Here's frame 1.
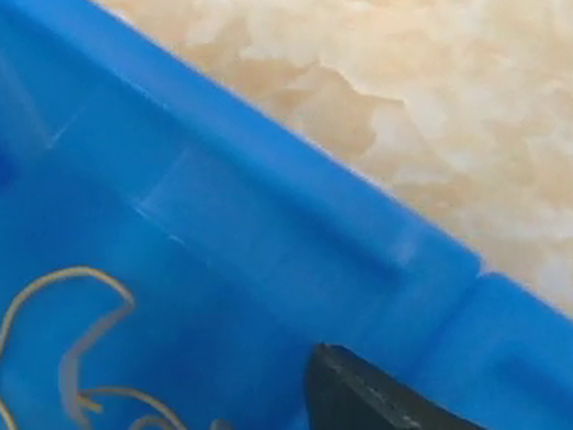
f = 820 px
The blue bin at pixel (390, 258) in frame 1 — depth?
Roughly 6.6 inches.
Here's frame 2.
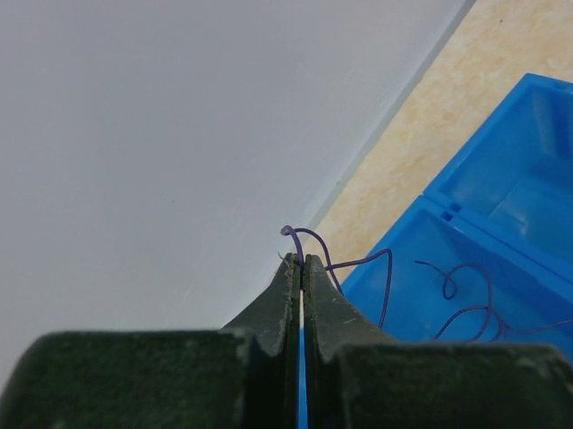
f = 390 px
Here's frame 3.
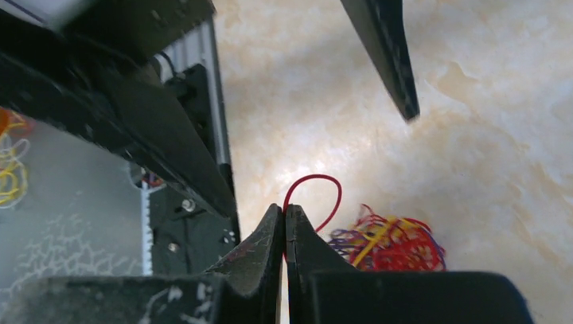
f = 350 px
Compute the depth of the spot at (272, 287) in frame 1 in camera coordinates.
Roughly 10.1 inches.
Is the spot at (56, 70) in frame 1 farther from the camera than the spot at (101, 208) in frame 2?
No.
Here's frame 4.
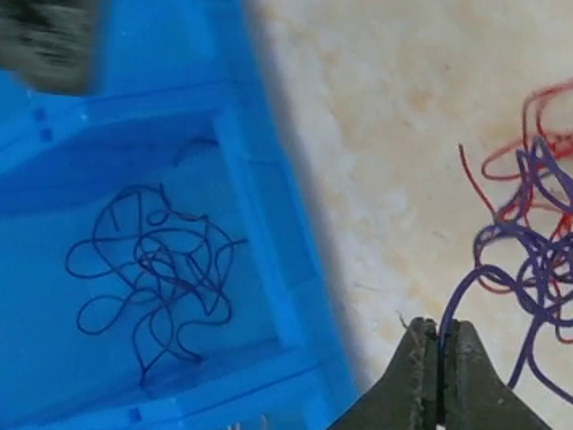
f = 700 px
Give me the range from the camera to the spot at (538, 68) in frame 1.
Roughly 12.1 inches.
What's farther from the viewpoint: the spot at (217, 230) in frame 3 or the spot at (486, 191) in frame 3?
The spot at (217, 230) in frame 3.
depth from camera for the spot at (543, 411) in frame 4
Roughly 13.2 inches.
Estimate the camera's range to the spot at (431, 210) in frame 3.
Roughly 11.0 inches.
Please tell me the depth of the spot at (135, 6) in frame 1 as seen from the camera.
Roughly 12.2 inches.
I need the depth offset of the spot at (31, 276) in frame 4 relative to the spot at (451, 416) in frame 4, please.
Roughly 16.6 inches.
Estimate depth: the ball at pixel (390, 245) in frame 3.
Roughly 11.0 inches.
